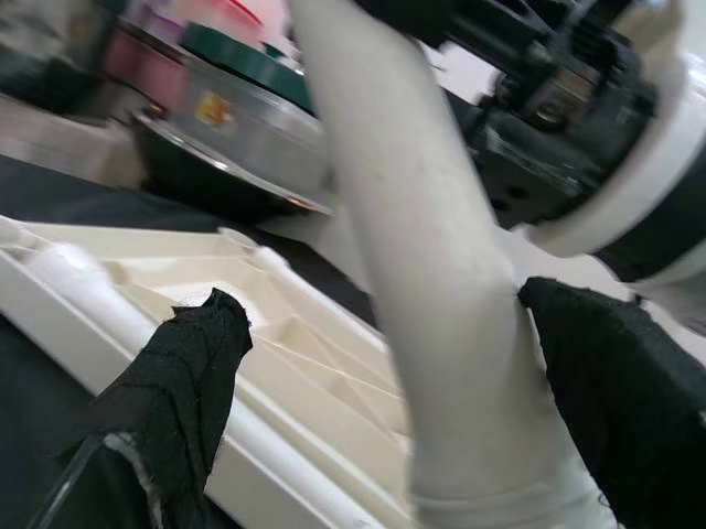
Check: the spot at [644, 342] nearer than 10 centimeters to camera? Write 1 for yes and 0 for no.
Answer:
1
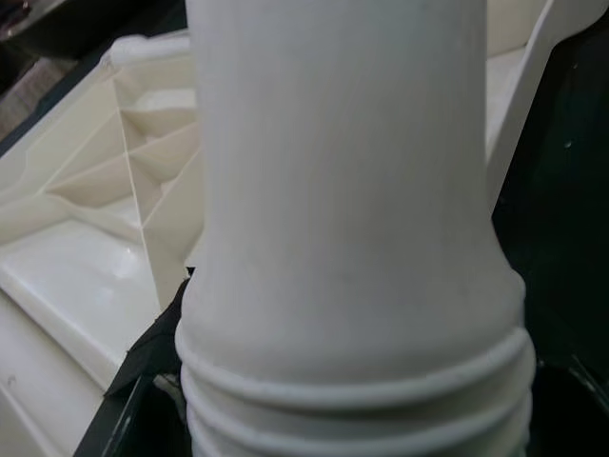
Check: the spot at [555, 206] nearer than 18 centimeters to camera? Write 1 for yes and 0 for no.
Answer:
1
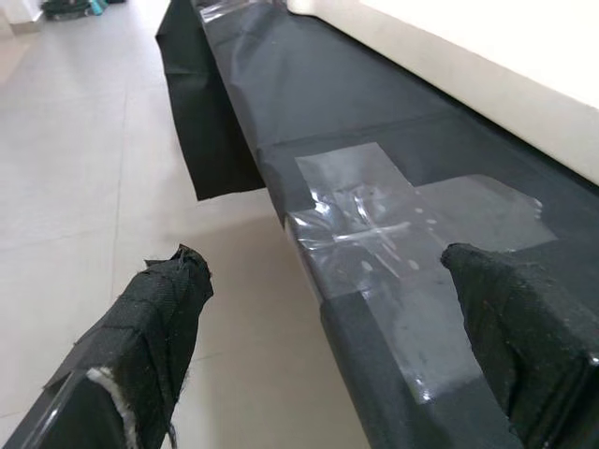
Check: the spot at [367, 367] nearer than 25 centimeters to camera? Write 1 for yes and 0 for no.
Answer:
1
